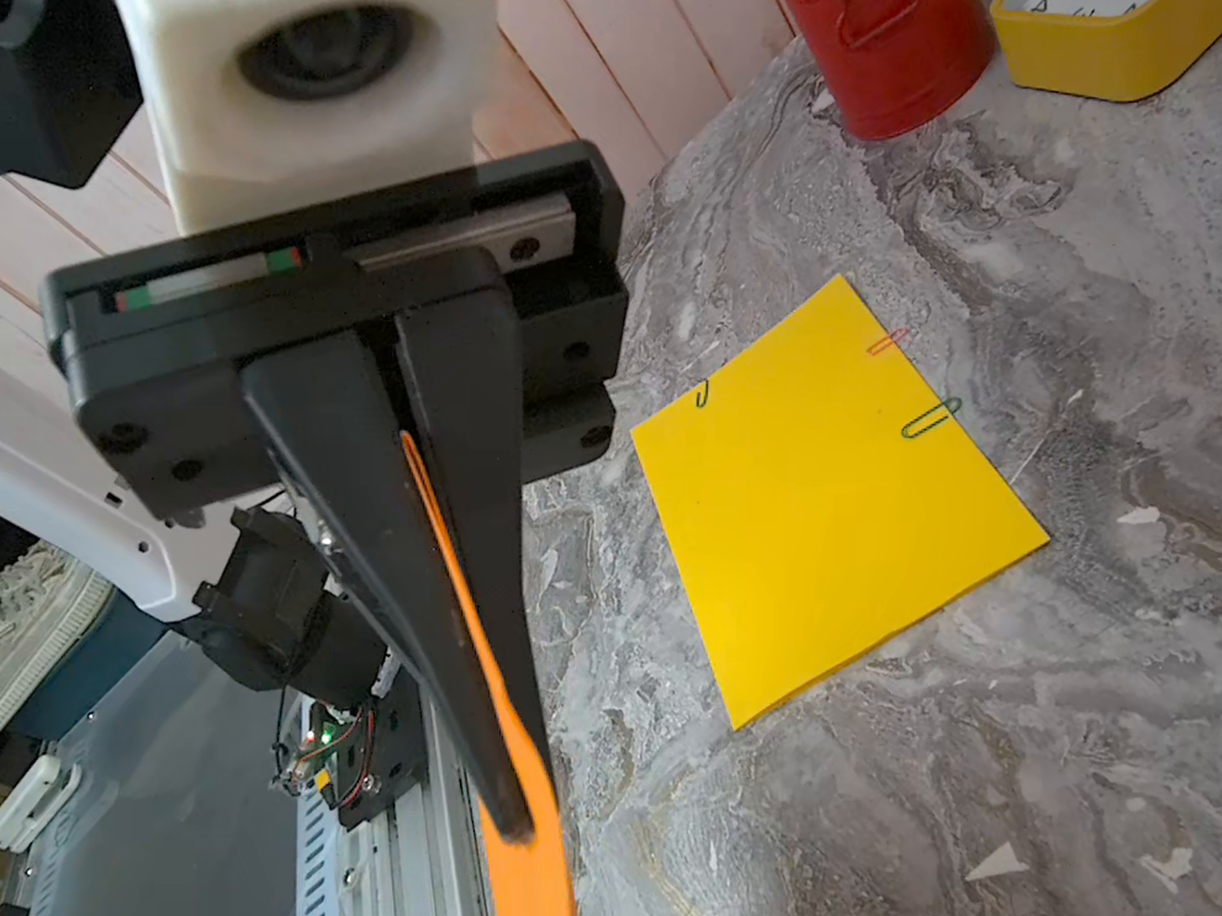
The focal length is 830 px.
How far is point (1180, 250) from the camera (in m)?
0.351
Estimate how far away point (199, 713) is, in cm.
74.1
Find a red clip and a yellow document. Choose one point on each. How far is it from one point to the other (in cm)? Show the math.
Red clip: pixel (887, 342), depth ≈ 43.1 cm
Yellow document: pixel (835, 508), depth ≈ 40.2 cm
Difference in the image plane ≈ 9.0 cm
Depth difference = 43.1 - 40.2 = 2.9 cm
Straight-line distance = √(difference in the image plane² + depth difference²) = √(9.0² + 2.9²) = 9.5 cm
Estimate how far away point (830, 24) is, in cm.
46.6
